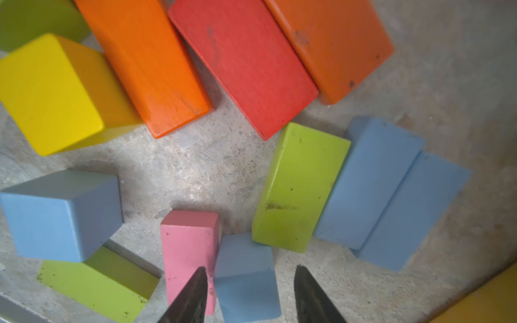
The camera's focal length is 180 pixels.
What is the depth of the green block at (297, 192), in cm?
8.8
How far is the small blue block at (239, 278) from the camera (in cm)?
8.3
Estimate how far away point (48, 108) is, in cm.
6.5
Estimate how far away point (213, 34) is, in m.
0.071
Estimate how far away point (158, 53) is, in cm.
7.3
